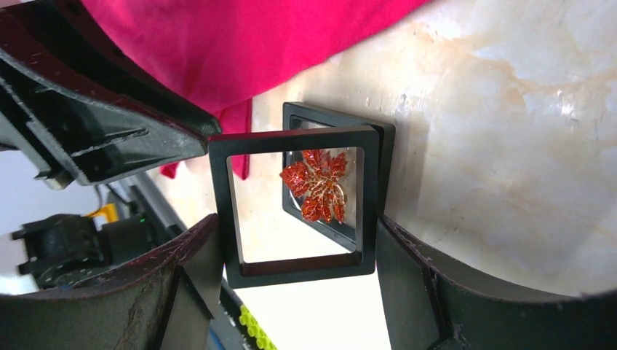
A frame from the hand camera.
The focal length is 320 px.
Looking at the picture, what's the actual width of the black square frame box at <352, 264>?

Maybe 6.8cm.

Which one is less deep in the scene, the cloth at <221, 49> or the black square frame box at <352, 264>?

The black square frame box is in front.

